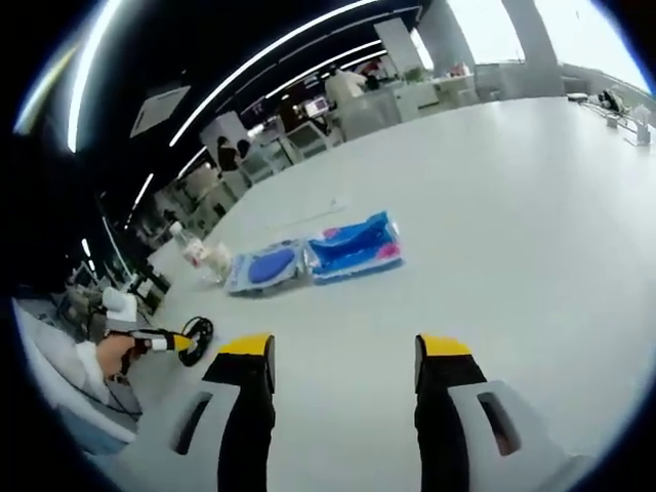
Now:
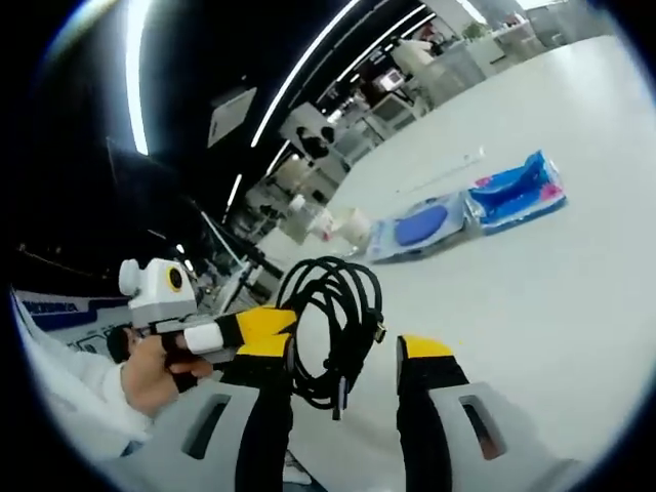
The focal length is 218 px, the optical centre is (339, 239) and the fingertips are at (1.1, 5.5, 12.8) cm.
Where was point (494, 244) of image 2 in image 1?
[320, 294]
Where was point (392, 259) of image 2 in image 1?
[241, 294]
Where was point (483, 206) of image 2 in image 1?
[319, 257]
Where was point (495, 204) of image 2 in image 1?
[332, 256]
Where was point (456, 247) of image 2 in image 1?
[291, 292]
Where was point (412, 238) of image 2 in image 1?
[259, 277]
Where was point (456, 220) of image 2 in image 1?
[294, 267]
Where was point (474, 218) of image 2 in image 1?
[306, 268]
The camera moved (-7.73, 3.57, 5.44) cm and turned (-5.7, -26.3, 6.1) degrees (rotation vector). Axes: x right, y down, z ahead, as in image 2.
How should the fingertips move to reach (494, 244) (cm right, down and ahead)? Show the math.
In image 1: (320, 294)
Lens distortion: too large to triangulate
Estimated depth ≈ 21.6 cm
Right of the camera ≈ 18.8 cm
Down from the camera ≈ 0.6 cm
From the fingertips = (right, down, depth) − fingertips = (18.8, 0.6, 21.6) − (1.1, 5.5, 12.8) = (17.7, -4.9, 8.8) cm
Between the fingers? no
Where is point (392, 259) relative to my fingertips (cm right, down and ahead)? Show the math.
In image 1: (241, 294)
Lens distortion: too large to triangulate
Estimated depth ≈ 36.9 cm
Right of the camera ≈ 9.1 cm
Down from the camera ≈ 3.5 cm
From the fingertips = (right, down, depth) − fingertips = (9.1, 3.5, 36.9) − (1.1, 5.5, 12.8) = (8.0, -2.0, 24.1) cm
Between the fingers? no
